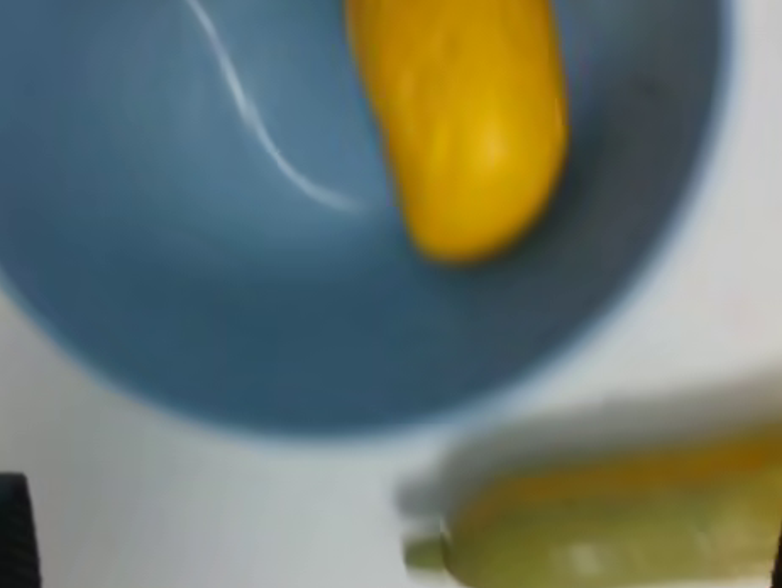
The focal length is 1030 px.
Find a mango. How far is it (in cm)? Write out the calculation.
Location: (459, 60)
Endpoints: (364, 85), (558, 45)
Span in pixels = sqrt((558 - 364)^2 + (85 - 45)^2) = 198 px
True span ≈ 5.6 cm
Depth = focal length * true span / span in pixels = 1030 * 5.6 / 198 = 29.1 cm
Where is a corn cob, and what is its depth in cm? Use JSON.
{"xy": [674, 519], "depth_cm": 30.8}
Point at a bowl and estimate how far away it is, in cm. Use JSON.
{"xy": [83, 219], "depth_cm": 30.4}
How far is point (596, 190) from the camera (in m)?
0.28
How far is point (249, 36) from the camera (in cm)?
33.9
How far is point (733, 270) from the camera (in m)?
0.34
